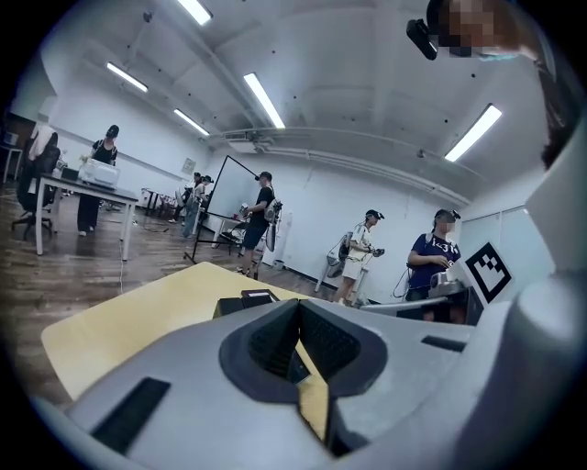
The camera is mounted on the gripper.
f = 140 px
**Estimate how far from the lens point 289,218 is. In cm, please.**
334.8 cm

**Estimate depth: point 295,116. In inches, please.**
106.8 in

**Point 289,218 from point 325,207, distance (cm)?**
90.4 cm

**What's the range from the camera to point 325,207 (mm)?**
3261 mm

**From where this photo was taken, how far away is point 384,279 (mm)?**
2671 mm

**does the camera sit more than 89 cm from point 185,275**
no

